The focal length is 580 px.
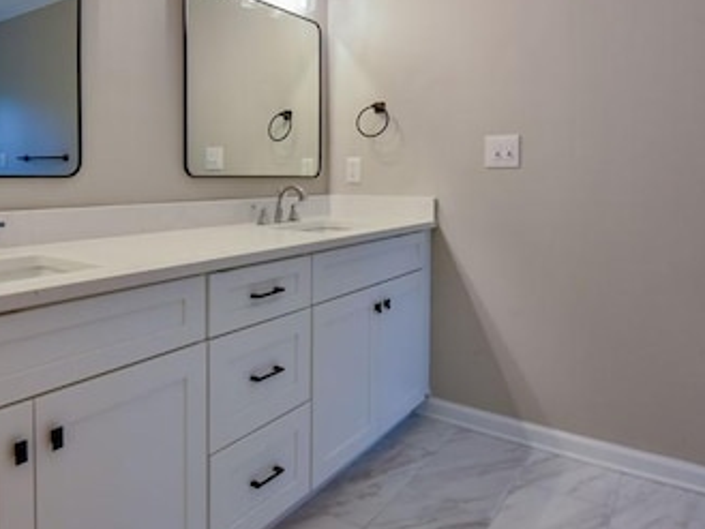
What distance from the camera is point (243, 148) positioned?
7.17 feet

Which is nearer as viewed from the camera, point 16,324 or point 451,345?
point 16,324

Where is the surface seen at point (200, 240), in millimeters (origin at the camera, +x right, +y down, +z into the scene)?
(-447, -70, 1655)

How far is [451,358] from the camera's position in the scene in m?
2.56

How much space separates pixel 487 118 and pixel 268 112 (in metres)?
0.86

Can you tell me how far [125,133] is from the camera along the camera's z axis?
169cm

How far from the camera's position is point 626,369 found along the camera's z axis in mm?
2274

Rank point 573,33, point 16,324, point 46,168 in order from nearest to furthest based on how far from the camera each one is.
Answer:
point 16,324
point 46,168
point 573,33

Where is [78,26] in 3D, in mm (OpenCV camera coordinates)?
(-783, -678, 1497)

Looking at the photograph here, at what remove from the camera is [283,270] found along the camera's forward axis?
5.19 ft

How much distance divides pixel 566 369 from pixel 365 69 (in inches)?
56.3

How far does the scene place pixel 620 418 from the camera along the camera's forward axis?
7.57 feet

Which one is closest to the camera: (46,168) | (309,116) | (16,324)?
(16,324)

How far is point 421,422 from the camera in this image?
8.49 feet

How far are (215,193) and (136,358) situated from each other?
1026 mm

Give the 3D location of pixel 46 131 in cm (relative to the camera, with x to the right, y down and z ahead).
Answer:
(-84, -36, 146)

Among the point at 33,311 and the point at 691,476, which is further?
the point at 691,476

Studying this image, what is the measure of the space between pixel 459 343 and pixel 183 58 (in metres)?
1.56

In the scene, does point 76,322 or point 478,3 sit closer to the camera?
point 76,322

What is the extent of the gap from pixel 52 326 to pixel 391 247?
53.6 inches

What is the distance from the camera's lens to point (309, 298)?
1708 millimetres

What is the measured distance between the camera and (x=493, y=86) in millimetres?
2310

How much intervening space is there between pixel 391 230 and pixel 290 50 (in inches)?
36.6
